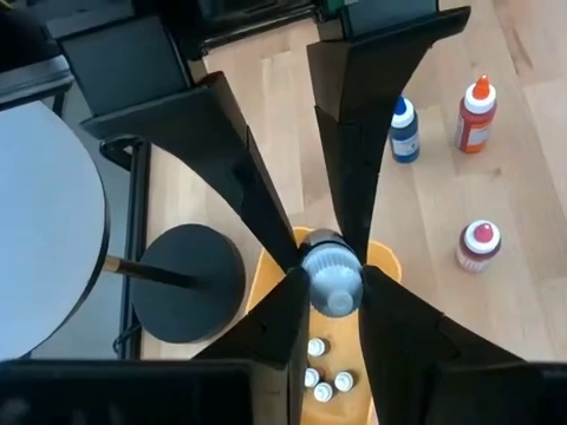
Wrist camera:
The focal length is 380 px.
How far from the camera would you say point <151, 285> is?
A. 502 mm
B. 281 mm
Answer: A. 502 mm
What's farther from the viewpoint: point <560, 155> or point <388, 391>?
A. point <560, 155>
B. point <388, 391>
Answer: A. point <560, 155>
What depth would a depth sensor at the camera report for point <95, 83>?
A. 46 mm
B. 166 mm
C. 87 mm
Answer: C. 87 mm
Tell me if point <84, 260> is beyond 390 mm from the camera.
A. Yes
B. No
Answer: B. No
